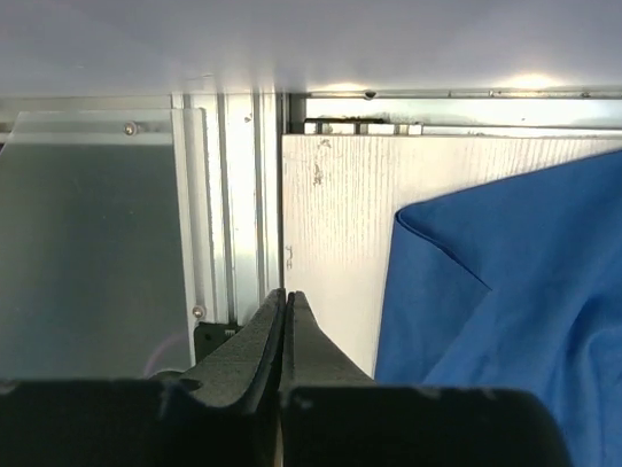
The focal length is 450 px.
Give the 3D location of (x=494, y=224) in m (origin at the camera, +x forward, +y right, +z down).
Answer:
(0.309, 0.125, -0.006)

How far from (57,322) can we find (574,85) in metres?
0.476

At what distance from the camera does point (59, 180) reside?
0.403 m

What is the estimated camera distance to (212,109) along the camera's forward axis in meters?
0.344

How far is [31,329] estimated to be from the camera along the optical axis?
456mm

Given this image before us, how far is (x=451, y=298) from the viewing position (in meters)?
0.327

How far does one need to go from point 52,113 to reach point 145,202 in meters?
0.114

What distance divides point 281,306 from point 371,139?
0.221 meters

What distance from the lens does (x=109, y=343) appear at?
430 mm

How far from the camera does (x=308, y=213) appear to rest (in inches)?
13.60

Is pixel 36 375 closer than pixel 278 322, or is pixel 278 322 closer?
pixel 278 322

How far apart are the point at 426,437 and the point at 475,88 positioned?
29.5 cm

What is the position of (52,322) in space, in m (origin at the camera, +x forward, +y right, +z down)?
(0.445, -0.260, 0.090)

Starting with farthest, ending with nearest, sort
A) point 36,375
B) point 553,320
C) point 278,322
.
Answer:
point 36,375, point 553,320, point 278,322

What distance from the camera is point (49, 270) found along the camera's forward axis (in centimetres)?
43.0

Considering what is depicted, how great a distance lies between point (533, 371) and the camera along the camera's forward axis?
316 millimetres

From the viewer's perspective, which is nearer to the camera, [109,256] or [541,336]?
[541,336]

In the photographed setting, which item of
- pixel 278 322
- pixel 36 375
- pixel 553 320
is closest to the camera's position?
pixel 278 322

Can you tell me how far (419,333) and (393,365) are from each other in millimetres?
34

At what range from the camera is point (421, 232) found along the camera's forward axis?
32.5 centimetres

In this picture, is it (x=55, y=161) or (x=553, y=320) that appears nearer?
(x=553, y=320)

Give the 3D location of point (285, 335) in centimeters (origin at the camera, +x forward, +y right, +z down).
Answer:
(10.2, -0.6, 2.3)

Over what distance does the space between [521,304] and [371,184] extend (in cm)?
13.5
